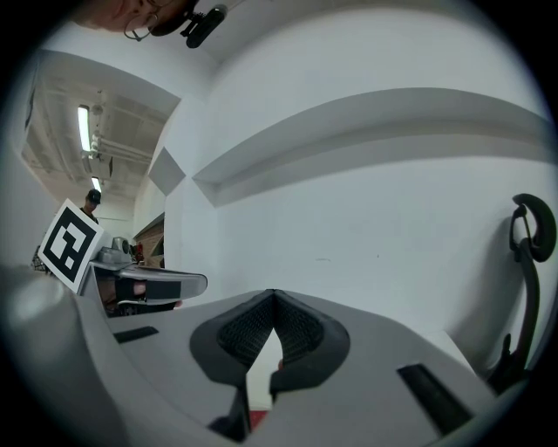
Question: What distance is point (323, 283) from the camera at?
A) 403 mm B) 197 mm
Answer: A) 403 mm

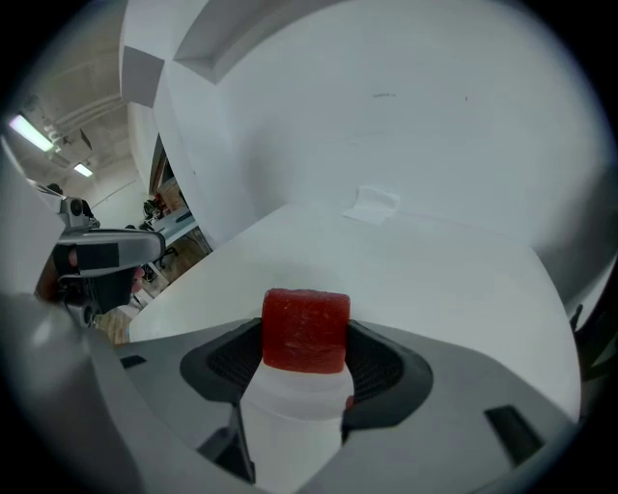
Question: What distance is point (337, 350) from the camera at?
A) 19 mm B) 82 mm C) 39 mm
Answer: B) 82 mm

